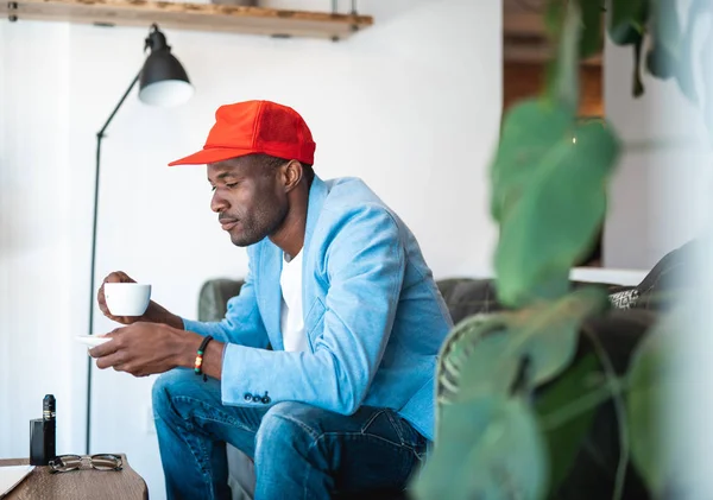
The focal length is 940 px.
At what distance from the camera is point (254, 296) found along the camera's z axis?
2.43 meters

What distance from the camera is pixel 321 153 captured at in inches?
134

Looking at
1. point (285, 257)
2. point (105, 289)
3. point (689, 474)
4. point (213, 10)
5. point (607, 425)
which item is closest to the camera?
point (689, 474)

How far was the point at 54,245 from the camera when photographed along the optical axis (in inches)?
125

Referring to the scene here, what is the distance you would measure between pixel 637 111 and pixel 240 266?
107 inches

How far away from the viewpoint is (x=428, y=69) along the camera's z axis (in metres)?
3.54

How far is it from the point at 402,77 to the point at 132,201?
1.09 meters

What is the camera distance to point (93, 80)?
315 centimetres

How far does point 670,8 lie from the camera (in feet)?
2.26

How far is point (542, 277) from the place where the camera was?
1.86ft

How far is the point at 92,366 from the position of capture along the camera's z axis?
3.19 meters

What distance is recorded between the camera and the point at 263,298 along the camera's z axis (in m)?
2.33

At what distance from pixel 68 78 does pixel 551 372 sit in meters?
2.88

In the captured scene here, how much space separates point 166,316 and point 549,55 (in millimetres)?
1792

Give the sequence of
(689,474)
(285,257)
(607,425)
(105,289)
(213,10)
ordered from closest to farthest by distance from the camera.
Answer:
(689,474) < (607,425) < (105,289) < (285,257) < (213,10)

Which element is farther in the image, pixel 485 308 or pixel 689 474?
pixel 485 308

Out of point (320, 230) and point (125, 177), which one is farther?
point (125, 177)

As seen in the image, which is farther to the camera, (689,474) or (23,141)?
(23,141)

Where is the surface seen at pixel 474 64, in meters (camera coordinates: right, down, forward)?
(0.45, -0.71, 3.61)

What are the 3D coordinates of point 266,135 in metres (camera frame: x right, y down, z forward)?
(-0.20, -0.25, 2.09)

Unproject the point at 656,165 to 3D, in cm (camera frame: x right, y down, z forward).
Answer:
(163, -46, 511)

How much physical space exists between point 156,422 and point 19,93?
1.50 m

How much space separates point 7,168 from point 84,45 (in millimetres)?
489
